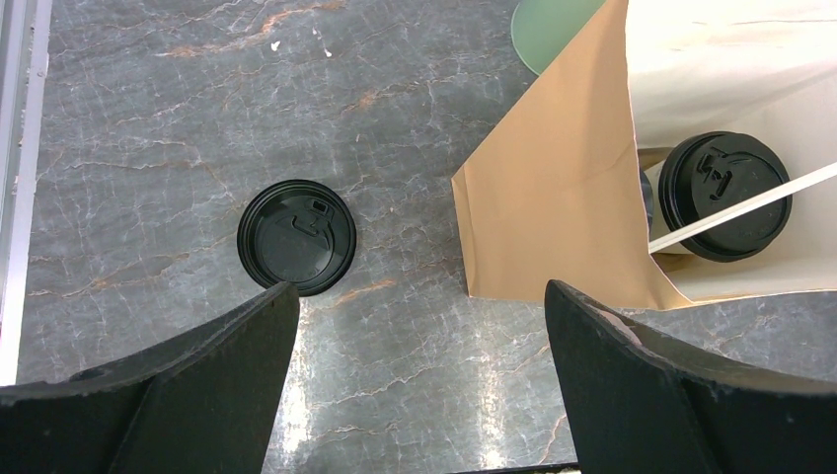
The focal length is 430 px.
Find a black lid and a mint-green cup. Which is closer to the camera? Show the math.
Black lid: pixel (297, 234), depth: about 34.4 cm
Mint-green cup: pixel (548, 20), depth: about 38.8 cm
Comparison: 34.4 < 38.8
Answer: black lid
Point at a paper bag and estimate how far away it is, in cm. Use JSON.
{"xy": [548, 197], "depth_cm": 20.3}
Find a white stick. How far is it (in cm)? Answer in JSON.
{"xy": [795, 188], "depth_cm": 21.9}
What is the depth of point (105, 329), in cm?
33.8
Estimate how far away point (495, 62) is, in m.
0.420
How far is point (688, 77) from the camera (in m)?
0.228
